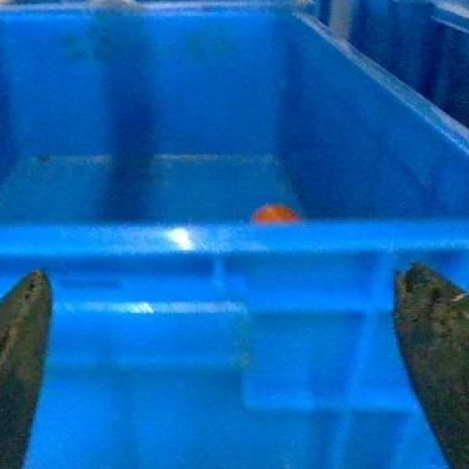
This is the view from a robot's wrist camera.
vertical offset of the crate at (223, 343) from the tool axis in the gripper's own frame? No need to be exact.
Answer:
5 cm down
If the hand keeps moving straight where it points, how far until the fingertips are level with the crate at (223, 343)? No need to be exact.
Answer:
approx. 5 cm
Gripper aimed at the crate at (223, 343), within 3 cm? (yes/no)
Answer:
no
